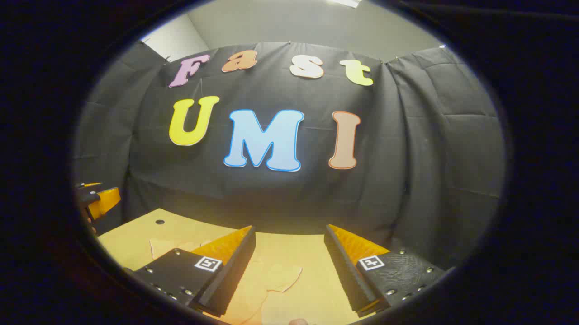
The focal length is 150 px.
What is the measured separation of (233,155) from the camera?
2.059 feet

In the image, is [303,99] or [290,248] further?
[303,99]

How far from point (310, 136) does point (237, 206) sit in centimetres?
50.4

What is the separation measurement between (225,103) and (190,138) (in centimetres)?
27.8

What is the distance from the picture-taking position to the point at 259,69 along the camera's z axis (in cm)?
64.4

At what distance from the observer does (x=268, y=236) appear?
0.596 m

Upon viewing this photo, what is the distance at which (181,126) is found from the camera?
60.5 centimetres

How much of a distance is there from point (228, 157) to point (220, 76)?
0.586 metres

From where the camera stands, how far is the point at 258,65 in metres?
0.644

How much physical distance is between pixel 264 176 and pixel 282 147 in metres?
0.165

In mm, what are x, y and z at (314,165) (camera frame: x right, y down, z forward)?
(109, -4, 641)

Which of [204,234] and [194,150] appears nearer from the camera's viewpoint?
[204,234]

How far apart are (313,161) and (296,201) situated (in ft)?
0.721

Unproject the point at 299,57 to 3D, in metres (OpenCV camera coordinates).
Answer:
(0.056, -0.772, 0.653)

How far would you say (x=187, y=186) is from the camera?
23.97 inches

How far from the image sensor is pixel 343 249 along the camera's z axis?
0.090 metres

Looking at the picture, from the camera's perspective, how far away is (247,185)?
63.1cm

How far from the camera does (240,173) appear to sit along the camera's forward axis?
629 millimetres

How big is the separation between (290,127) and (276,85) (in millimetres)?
293

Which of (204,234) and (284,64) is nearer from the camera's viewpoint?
(204,234)

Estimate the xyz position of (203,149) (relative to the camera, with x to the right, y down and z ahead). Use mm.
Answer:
(-428, -95, 619)
